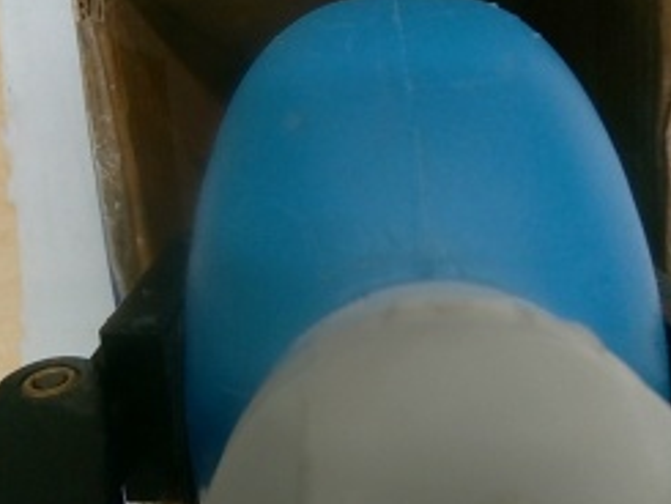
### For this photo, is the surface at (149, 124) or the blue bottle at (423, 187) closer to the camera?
The blue bottle at (423, 187)

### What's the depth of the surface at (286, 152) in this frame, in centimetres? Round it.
Approximately 9 cm

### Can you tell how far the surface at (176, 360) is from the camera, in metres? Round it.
Approximately 0.09 m

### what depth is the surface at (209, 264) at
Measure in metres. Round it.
Approximately 0.09 m

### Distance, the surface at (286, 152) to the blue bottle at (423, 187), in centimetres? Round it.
Approximately 2 cm

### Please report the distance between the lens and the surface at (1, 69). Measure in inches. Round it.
Approximately 11 in

